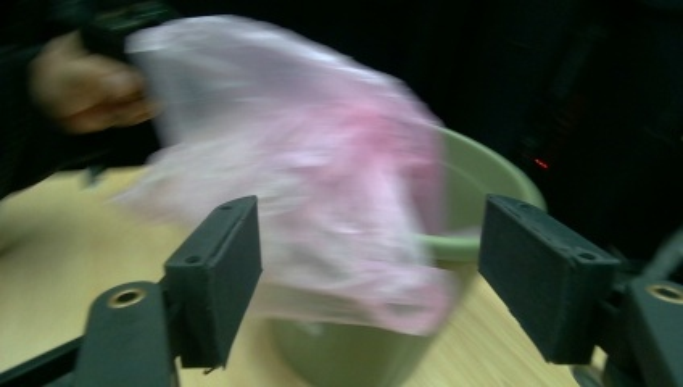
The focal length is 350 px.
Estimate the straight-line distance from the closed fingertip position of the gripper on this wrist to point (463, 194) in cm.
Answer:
25.2

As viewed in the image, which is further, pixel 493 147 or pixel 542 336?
pixel 493 147

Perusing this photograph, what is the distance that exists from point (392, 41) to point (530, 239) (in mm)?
1573

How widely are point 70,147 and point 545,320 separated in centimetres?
39.1

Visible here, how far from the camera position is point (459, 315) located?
0.408m

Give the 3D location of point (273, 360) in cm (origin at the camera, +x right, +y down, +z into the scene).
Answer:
(-6.2, 15.2, 31.9)

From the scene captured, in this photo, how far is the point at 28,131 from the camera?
29.7 cm

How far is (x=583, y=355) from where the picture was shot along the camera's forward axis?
0.071 meters

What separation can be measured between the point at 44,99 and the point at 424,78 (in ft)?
4.677

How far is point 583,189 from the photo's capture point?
1.582 m

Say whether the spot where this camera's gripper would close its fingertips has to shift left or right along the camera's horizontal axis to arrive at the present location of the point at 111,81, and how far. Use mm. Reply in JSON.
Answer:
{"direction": "left", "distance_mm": 175}

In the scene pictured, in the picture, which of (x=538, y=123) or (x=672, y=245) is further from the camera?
(x=538, y=123)

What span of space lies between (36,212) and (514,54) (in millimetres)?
1529

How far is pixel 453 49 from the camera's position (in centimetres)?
146.6

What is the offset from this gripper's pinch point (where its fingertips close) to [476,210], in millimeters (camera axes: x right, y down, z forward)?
(117, 9, 214)

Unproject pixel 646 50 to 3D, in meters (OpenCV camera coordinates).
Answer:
(1.176, -0.548, 1.338)

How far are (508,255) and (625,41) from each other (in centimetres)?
188.1

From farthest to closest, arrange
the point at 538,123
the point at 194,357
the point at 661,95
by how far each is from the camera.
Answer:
the point at 538,123 → the point at 661,95 → the point at 194,357

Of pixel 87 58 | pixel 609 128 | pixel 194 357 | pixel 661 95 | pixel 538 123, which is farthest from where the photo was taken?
pixel 538 123

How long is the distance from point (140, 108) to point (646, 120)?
1643mm

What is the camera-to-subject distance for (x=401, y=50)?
4.900ft

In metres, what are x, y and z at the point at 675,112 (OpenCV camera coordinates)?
(1.135, -0.275, 1.181)

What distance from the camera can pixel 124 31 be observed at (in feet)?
0.831

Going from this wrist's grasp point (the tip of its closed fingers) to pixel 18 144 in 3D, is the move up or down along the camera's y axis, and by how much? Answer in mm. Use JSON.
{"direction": "up", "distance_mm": 49}

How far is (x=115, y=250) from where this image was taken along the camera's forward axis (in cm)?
39.6

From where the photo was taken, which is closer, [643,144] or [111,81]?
[111,81]

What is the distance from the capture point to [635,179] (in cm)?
134.1
